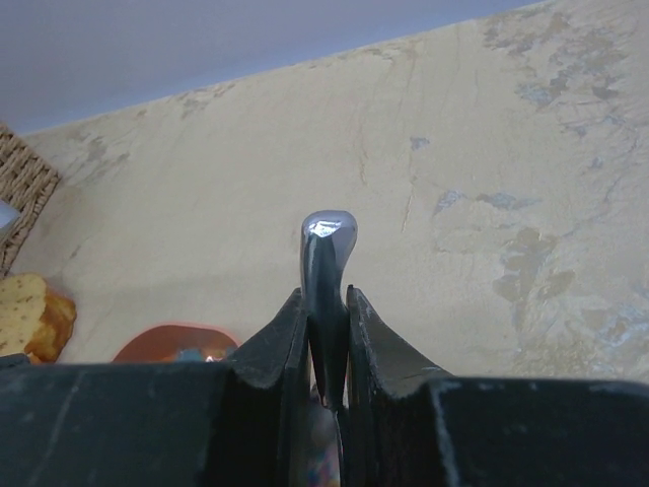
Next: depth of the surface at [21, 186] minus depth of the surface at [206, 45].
-0.062 m

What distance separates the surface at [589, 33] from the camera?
0.371 m

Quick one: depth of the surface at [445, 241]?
0.282 m

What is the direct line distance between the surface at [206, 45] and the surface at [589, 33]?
0.407 m

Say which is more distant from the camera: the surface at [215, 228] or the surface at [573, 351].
The surface at [215, 228]

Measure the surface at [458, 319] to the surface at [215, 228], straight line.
0.215 m

